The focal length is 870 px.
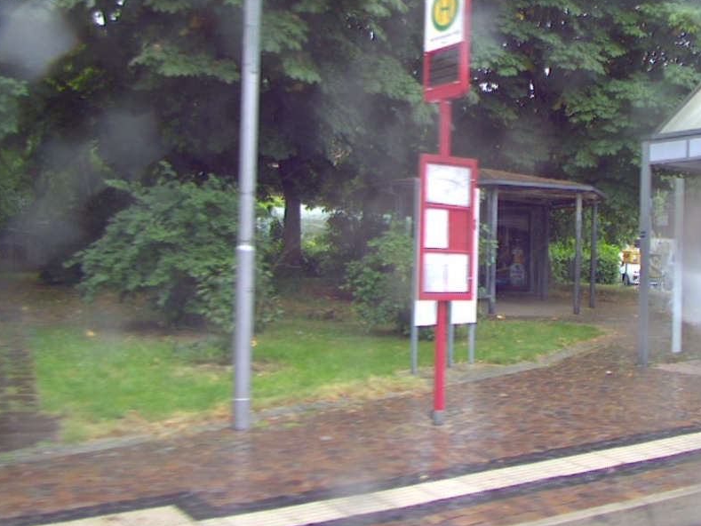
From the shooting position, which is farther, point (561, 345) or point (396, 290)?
point (396, 290)

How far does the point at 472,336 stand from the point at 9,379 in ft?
19.6

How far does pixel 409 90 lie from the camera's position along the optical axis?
1265 cm

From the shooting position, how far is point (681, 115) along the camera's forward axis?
10367 mm

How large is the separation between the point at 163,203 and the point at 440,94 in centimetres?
592

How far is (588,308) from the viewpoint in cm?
1679

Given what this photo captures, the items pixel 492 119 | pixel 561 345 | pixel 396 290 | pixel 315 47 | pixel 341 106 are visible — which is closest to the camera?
pixel 561 345

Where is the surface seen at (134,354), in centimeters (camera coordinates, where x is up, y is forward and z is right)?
(-90, 900, -218)

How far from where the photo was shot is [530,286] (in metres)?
22.9

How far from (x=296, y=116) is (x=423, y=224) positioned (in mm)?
10154

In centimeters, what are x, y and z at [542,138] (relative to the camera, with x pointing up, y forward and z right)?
(292, 2111, 468)

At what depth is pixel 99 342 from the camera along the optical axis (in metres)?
9.67

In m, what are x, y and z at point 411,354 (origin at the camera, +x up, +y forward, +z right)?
(-0.98, 9.79, 0.70)

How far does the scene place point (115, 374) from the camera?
7.73 m

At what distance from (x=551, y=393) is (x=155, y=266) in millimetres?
5582

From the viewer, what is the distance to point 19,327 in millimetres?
10597

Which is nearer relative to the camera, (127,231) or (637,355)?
(637,355)

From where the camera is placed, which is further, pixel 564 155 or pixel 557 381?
pixel 564 155

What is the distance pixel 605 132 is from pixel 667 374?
12365mm

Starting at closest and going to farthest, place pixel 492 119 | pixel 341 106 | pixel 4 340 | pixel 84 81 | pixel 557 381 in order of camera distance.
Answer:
1. pixel 557 381
2. pixel 4 340
3. pixel 84 81
4. pixel 341 106
5. pixel 492 119

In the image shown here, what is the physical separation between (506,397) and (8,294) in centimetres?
838

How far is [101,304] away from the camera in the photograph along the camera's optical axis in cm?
1322

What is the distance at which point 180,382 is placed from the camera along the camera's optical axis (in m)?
7.70
